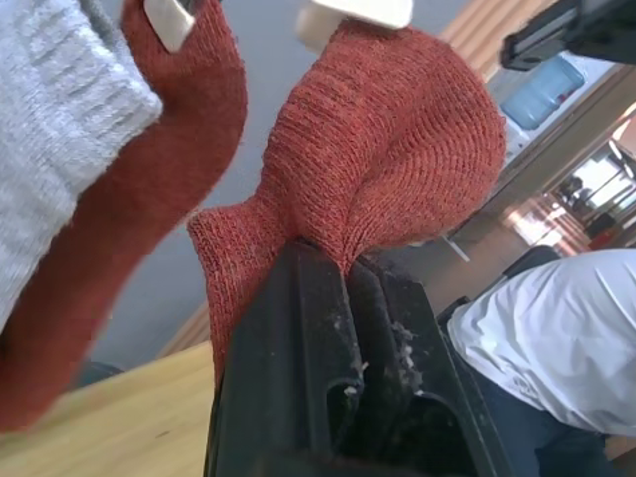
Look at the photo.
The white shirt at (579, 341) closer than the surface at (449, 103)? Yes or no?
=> No.
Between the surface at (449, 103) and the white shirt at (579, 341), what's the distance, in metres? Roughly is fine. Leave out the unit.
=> 0.93
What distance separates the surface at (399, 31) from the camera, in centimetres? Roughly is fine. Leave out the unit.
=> 11
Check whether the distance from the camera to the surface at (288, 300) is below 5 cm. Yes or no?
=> No.
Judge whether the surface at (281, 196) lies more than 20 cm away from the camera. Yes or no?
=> No.
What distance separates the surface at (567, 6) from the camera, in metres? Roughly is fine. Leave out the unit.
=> 0.16
